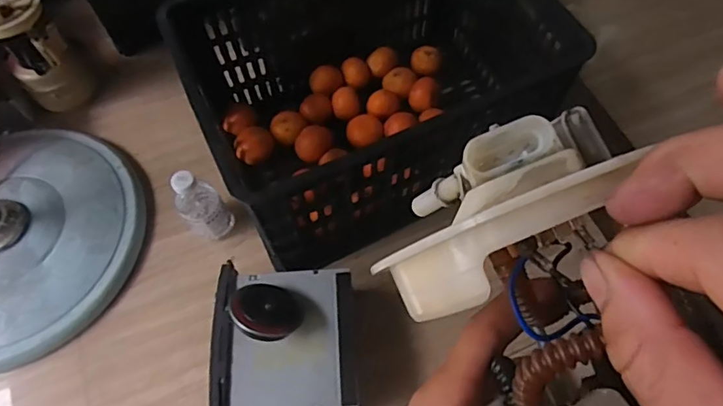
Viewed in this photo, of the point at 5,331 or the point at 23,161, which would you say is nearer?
the point at 5,331

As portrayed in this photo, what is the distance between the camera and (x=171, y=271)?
80.9cm

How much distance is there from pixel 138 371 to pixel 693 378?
75.0 cm

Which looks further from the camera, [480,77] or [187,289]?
[480,77]

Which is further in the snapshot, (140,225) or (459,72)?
(459,72)

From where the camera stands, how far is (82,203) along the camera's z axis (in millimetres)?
815

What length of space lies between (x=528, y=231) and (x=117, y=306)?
2.509ft

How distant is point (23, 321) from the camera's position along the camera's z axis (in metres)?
0.757

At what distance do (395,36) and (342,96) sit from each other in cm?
17.1

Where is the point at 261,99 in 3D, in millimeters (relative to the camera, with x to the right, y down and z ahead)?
(-174, -184, 901)

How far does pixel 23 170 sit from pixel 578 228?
91.2 centimetres

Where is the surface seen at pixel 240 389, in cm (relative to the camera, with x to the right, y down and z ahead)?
(-14.2, 21.8, 63.1)

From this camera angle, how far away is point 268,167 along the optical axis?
87.8 centimetres

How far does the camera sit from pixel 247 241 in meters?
0.858

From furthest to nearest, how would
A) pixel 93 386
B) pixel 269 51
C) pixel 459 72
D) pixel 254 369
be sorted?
pixel 459 72 > pixel 269 51 > pixel 93 386 > pixel 254 369

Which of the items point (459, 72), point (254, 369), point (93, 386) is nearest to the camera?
point (254, 369)

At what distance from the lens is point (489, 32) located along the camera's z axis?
83.7 cm

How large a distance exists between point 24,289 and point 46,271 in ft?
0.115

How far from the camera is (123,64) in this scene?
39.49 inches

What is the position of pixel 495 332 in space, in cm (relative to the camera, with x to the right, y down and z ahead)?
(5.9, 5.6, 23.0)

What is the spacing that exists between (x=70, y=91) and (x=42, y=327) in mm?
403

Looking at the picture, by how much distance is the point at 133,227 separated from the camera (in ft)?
2.713

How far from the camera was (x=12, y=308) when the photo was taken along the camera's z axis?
0.759 metres
